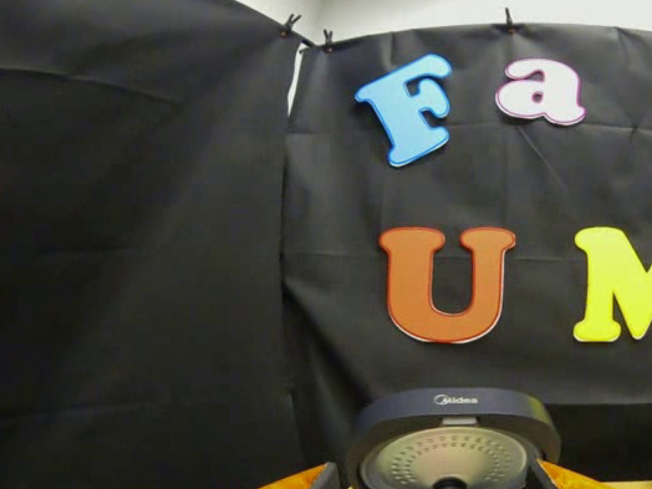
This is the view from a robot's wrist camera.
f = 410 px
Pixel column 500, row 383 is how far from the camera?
29.8 inches

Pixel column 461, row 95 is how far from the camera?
35.8 inches

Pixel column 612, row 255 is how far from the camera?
27.5 inches

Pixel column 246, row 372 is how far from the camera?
33.4 inches

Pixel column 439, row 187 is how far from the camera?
35.3 inches

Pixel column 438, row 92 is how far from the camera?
36.7 inches

